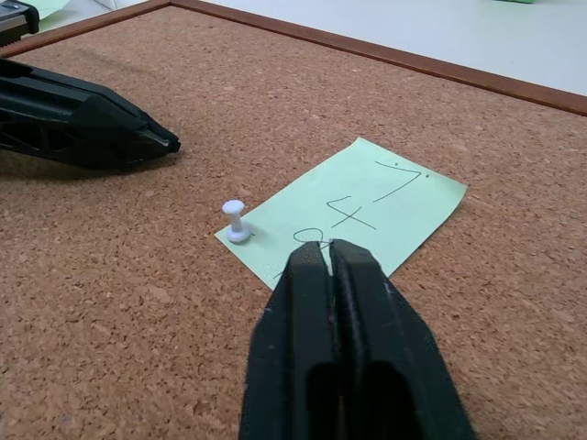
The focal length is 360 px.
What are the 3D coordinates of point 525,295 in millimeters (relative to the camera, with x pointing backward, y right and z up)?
(-104, 69, -22)

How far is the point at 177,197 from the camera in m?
0.133

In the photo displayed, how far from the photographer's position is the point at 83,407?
0.084 m

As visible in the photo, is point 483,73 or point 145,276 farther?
point 483,73

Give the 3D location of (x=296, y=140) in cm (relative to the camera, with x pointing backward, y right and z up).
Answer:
(-15.8, 0.3, 3.5)

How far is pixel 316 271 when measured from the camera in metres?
0.079

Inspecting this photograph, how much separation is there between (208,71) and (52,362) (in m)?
0.169

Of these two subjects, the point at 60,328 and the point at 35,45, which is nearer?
the point at 60,328

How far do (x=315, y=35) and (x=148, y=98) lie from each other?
12.3 cm

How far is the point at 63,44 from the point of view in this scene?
237 mm

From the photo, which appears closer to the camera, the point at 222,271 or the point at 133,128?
the point at 222,271

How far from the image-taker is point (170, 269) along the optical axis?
111 mm

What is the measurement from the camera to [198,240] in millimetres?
119

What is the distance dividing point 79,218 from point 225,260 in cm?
5.7

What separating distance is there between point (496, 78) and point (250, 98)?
0.135 m

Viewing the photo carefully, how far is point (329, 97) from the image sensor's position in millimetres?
185

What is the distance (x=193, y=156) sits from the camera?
151mm
